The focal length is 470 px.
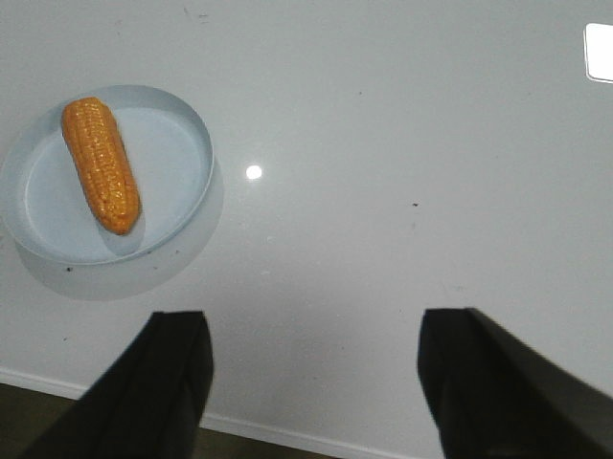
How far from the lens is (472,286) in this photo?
0.377 m

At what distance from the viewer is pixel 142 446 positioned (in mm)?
73

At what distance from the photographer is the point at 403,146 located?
0.436 meters

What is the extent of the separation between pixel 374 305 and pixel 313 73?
0.246 meters

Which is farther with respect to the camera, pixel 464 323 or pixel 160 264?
pixel 160 264

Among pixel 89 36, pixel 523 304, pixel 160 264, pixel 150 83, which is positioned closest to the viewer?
pixel 523 304

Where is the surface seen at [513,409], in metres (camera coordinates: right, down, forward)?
(0.035, 0.032, 0.080)

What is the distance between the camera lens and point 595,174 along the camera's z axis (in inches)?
16.44

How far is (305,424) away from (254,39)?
37.8 centimetres

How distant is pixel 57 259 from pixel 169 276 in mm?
88

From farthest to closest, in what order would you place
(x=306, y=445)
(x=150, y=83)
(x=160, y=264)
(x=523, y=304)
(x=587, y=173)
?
(x=150, y=83), (x=587, y=173), (x=160, y=264), (x=523, y=304), (x=306, y=445)

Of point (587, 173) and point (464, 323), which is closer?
point (464, 323)

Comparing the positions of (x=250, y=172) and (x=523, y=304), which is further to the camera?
(x=250, y=172)

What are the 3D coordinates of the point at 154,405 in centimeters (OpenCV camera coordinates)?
(-2.5, 3.2, 8.1)

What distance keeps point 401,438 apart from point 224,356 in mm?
140

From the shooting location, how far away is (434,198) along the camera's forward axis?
1.352ft

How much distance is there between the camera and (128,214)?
0.384m

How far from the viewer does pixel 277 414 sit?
340 mm

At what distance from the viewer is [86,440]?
7.3 centimetres

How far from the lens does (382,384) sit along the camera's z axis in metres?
0.347

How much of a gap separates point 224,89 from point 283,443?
0.327m

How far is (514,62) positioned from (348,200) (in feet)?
0.760

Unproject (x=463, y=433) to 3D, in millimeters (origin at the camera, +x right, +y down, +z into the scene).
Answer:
(28, 38, 84)
